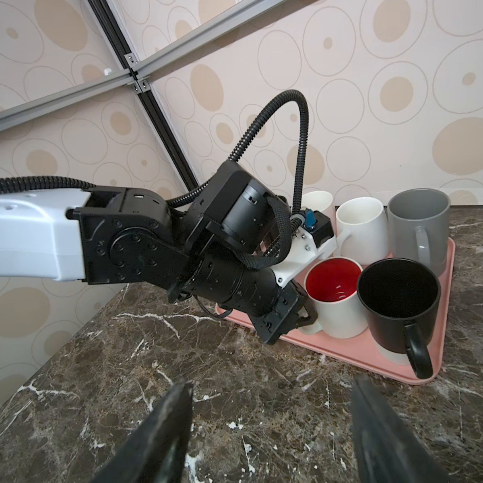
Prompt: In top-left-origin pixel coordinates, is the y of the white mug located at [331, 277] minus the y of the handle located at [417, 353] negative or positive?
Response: negative

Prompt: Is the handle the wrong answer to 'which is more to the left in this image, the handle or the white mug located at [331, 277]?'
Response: yes

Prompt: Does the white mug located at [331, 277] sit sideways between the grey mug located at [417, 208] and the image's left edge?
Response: yes

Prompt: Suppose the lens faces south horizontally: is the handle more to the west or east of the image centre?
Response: west

